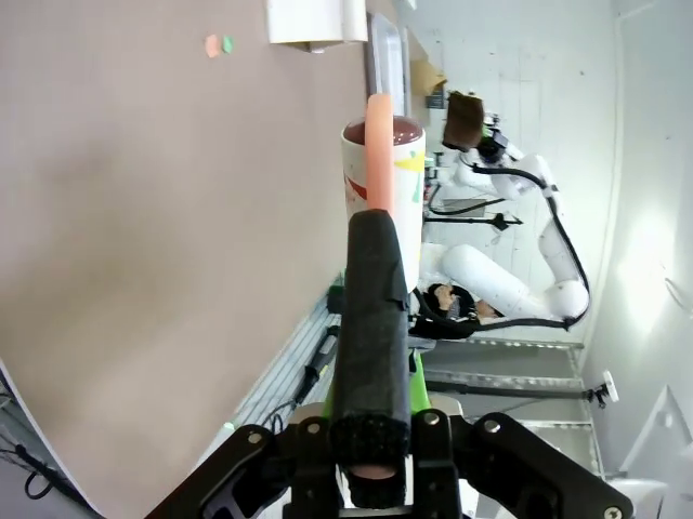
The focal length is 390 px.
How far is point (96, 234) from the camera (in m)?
0.200
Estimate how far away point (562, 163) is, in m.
3.476
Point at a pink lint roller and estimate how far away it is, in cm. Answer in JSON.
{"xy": [379, 184], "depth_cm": 16.8}
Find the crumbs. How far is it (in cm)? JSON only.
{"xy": [212, 45], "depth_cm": 27.8}
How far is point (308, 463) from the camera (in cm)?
9.3
